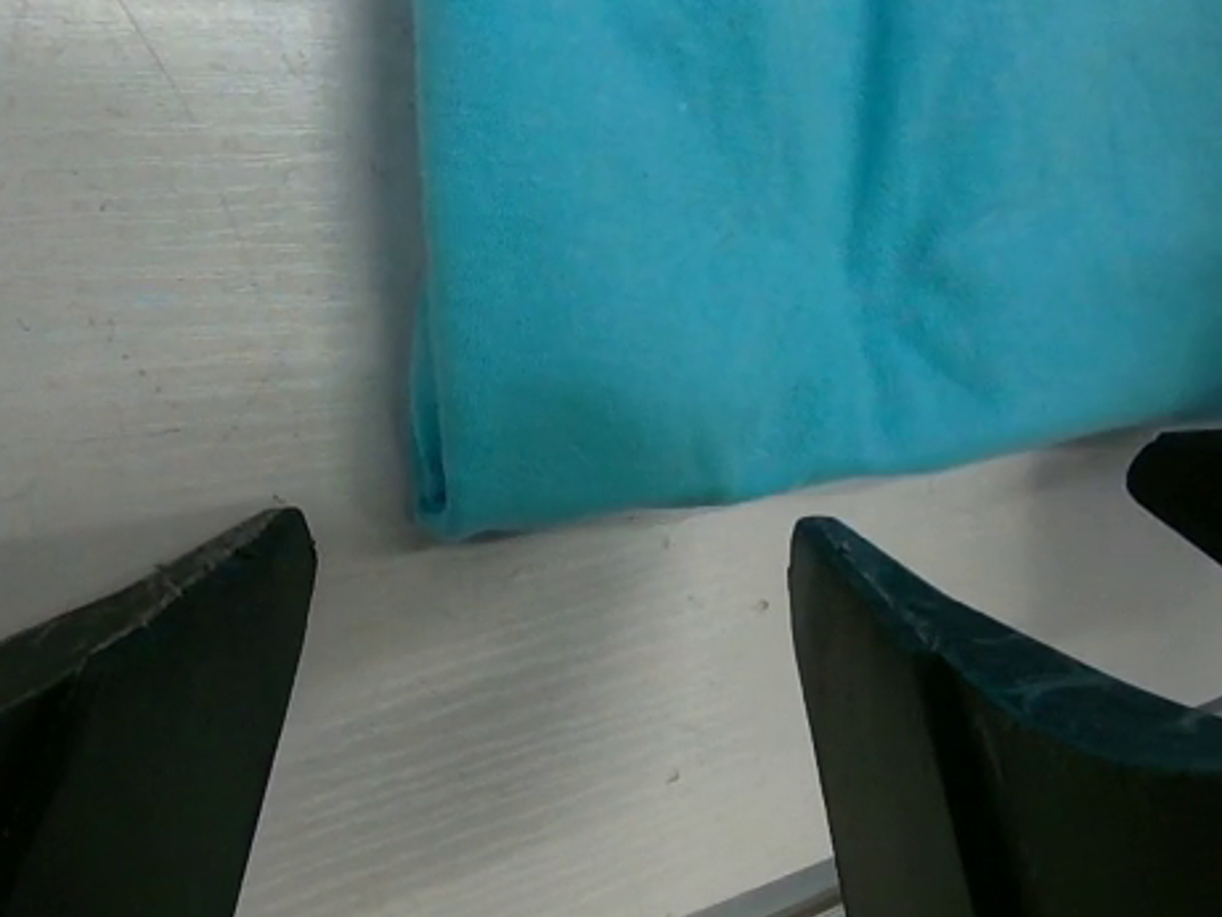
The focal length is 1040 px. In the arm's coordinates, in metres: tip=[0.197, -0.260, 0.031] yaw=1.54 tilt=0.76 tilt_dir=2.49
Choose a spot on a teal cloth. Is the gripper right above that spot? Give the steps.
Teal cloth: pixel (862, 107)
Going straight down, the gripper lands at: (544, 537)
Offset right in the picture ≈ 0.058 m
Offset up in the picture ≈ 0.060 m
Picture right, in the arm's axes = (cos(yaw), sin(yaw)) = (cos(1.54), sin(1.54)) = (0.031, 1.000)
Picture up, in the arm's axes = (-sin(yaw), cos(yaw)) = (-1.000, 0.031)
Move = offset right * picture right + offset up * picture up = 0.058 * (0.031, 1.000) + 0.060 * (-1.000, 0.031) = (-0.058, 0.060) m
Goal = tip + move = (0.197, -0.260) + (-0.058, 0.060) = (0.139, -0.200) m
Distance to move = sqrt((-0.058)^2 + 0.060^2) = 0.083 m
Lined up (within 0.02 m)? 0.083 >= 0.02, so no
